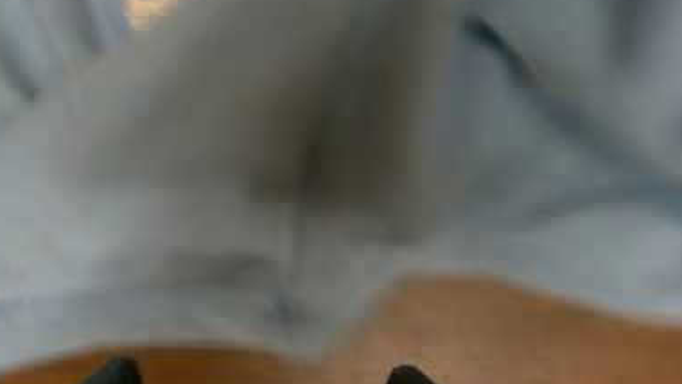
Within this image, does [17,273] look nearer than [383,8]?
No

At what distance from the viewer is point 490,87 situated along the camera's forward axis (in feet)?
0.451

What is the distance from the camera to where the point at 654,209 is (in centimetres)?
14.3

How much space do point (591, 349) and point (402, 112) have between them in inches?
2.96

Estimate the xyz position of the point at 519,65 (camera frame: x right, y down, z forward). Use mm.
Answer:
(39, -28, 136)

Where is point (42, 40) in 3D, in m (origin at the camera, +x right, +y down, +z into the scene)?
(-0.076, -0.039, 0.140)

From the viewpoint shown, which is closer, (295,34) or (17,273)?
(295,34)

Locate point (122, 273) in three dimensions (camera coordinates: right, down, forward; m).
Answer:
(-0.060, 0.023, 0.155)

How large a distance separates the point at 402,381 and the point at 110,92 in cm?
10.1

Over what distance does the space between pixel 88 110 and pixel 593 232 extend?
12.7 centimetres

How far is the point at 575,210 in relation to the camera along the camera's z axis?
0.144m

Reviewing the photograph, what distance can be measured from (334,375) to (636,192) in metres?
0.086

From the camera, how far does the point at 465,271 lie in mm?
149

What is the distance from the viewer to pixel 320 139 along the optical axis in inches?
5.61

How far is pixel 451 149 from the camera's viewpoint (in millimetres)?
142

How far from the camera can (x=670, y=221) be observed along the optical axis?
0.470ft

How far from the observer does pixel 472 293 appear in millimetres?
151

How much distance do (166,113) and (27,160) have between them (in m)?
0.042

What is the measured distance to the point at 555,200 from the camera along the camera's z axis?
0.470 ft

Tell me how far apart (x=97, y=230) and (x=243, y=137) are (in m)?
0.049
